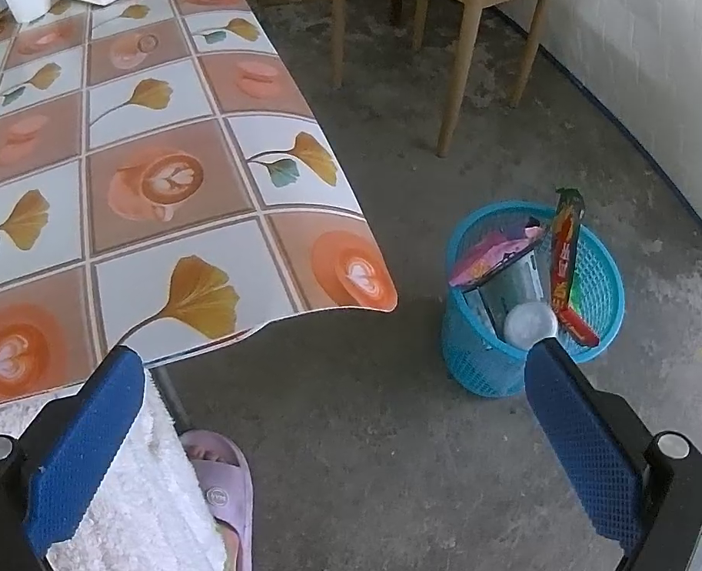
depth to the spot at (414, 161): 98 centimeters
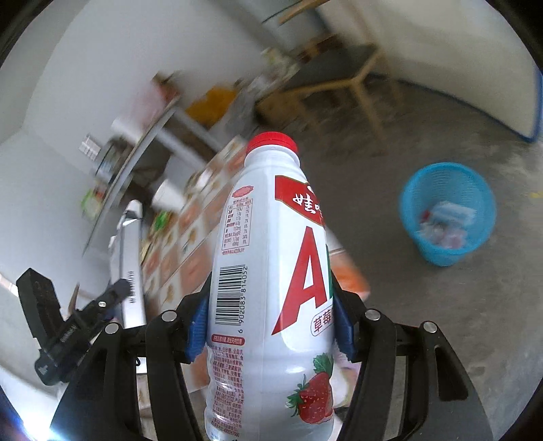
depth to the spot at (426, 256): 48 centimeters
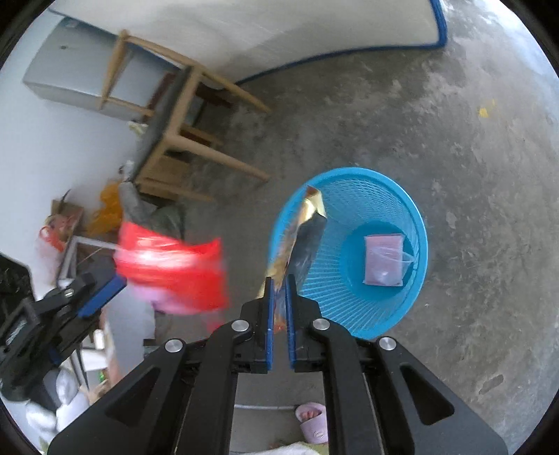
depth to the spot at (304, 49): 64 centimeters
